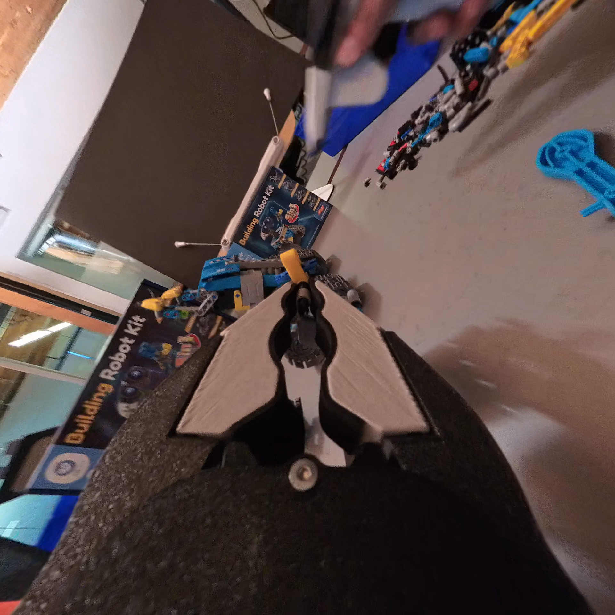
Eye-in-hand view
The dark blue printed kit box at <282, 213> from the pale grey desk at <466, 266>, distance? Tell me briefly.
=> I'd say 13.5 in.
Say how far the spot at pixel <32, 324> is from the spot at pixel <312, 364>. Tell me briefly.
=> Best guess: 178.0 in.
Say how far the spot at pixel <30, 84> is from the spot at pixel <466, 83>. Tell me briefly.
=> About 172.4 in, straight-line.
Please compare the pale grey desk at <466, 266> and the dark blue printed kit box at <282, 213> and say which is nearer to the camera. Tell me briefly.
=> Should be the pale grey desk.
Find which of the spot at pixel <316, 392> and the spot at pixel <36, 13> lies farther from the camera. Tell me briefly.
=> That would be the spot at pixel <36, 13>.
